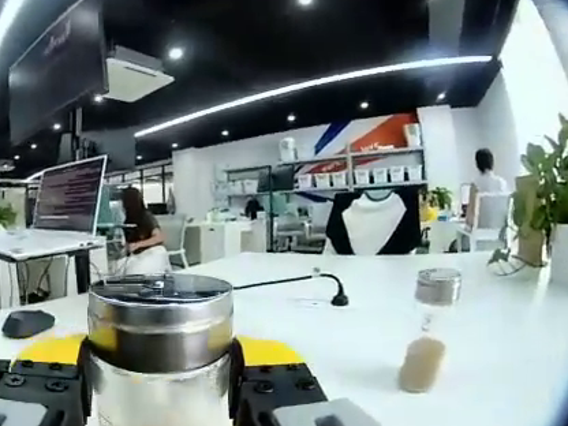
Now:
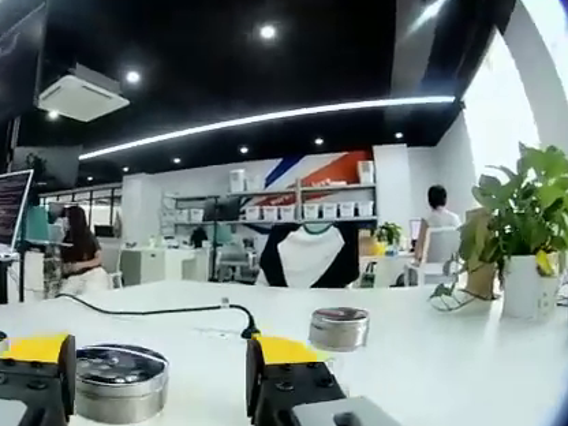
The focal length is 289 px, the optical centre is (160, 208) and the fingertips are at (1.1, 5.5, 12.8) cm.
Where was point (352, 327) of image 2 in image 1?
[450, 284]
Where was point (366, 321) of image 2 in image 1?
[460, 279]
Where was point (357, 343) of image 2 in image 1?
[453, 298]
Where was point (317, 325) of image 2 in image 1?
[423, 283]
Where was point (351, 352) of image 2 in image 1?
[448, 307]
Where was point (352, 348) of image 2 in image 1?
[450, 303]
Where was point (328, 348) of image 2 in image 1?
[431, 302]
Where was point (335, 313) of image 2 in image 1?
[437, 273]
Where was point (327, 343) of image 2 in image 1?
[431, 297]
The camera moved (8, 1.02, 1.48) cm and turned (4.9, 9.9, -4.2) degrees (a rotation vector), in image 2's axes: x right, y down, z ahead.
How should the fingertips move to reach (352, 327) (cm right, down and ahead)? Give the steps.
Same point in image 1: (450, 284)
Lens distortion: too large to triangulate
Depth by eye ≈ 17.0 cm
Right of the camera ≈ 14.5 cm
Down from the camera ≈ 9.1 cm
Offset = (right, down, depth) - fingertips = (14.5, 9.1, 17.0) - (1.1, 5.5, 12.8) = (13.4, 3.6, 4.2) cm
Between the fingers? no
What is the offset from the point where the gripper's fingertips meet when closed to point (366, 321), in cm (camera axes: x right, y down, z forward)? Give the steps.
Same point in image 1: (460, 279)
Lens distortion: too large to triangulate
Depth by eye ≈ 17.0 cm
Right of the camera ≈ 16.1 cm
Down from the camera ≈ 8.9 cm
Offset = (right, down, depth) - fingertips = (16.1, 8.9, 17.0) - (1.1, 5.5, 12.8) = (15.0, 3.4, 4.2) cm
Between the fingers? no
